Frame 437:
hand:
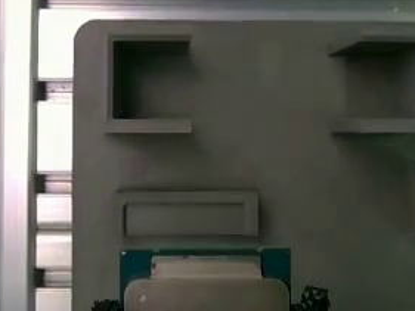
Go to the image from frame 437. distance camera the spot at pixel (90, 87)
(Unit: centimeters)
approximately 24.3 cm
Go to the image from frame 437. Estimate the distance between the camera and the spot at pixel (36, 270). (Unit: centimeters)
approximately 25.2 cm
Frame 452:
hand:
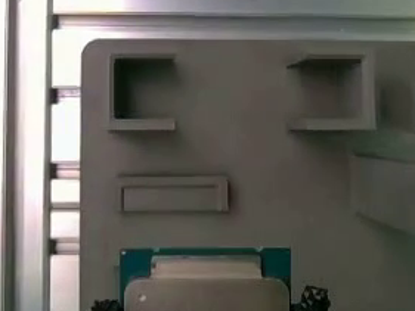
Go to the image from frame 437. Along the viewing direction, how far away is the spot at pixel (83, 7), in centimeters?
approximately 24.9 cm
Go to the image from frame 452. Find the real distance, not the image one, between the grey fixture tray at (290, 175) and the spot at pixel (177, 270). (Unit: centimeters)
approximately 16.5 cm
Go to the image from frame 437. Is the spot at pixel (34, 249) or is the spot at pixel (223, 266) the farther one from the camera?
the spot at pixel (34, 249)
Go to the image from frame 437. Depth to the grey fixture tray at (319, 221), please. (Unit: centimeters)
approximately 25.4 cm
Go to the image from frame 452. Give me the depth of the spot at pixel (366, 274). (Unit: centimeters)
approximately 32.2 cm
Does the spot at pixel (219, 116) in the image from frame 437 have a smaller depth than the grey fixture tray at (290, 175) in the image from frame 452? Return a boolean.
true
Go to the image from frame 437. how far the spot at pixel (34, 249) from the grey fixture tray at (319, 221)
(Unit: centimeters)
approximately 12.2 cm
